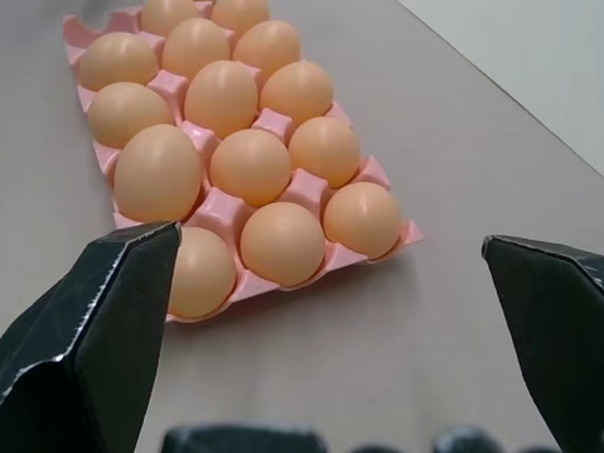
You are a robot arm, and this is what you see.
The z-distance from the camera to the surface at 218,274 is 20.3 centimeters.
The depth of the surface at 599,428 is 6.9 centimeters.
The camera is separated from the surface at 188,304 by 20.2 centimeters.
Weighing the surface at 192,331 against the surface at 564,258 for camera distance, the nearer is the surface at 564,258.
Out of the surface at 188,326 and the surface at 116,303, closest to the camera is the surface at 116,303.
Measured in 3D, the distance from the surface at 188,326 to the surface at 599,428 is 18.4 centimeters.
